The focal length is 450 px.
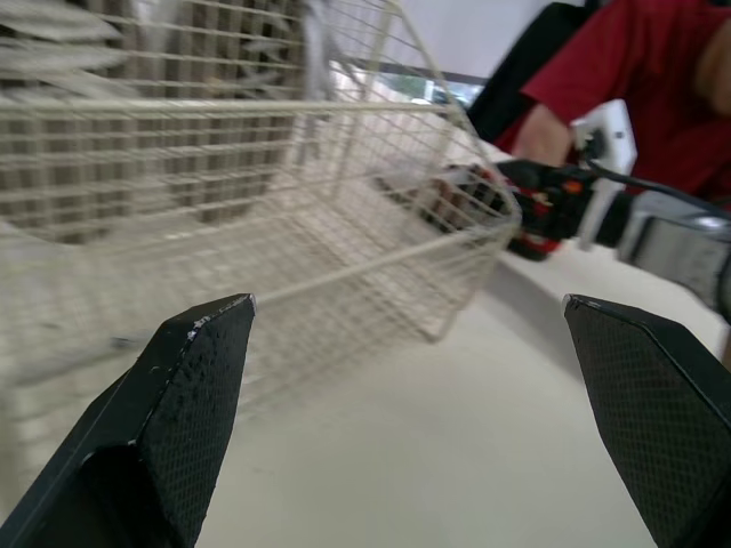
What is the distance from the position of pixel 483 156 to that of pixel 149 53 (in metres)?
0.179

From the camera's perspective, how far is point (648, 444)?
0.237ft

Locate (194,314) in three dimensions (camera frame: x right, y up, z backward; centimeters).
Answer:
(-3.0, -0.7, -7.9)

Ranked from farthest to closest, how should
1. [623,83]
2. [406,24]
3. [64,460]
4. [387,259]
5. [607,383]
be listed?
[623,83] > [406,24] > [387,259] > [607,383] > [64,460]

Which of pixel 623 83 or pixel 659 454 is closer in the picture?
pixel 659 454

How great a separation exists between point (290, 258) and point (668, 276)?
0.909 ft

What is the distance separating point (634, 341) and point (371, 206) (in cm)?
35.2

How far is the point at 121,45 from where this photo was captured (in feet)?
0.647

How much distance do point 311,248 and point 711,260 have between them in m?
0.280

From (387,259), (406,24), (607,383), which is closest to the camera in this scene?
(607,383)

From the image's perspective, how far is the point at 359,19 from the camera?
0.926 ft

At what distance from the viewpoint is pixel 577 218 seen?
0.355 m

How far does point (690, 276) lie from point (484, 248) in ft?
0.533

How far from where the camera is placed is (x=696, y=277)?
312 mm

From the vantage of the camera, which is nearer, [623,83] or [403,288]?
[403,288]

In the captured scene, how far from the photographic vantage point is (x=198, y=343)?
7.1 cm

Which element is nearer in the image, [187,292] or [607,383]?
[607,383]

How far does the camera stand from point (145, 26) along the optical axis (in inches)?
8.01

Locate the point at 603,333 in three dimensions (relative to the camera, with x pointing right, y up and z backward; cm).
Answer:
(4.5, -1.1, -8.5)

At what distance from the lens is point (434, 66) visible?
25.7 centimetres

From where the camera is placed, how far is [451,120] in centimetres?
27.1

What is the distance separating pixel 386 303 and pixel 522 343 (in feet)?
0.352

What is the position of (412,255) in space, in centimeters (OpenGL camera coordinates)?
(2.0, 0.9, -19.1)
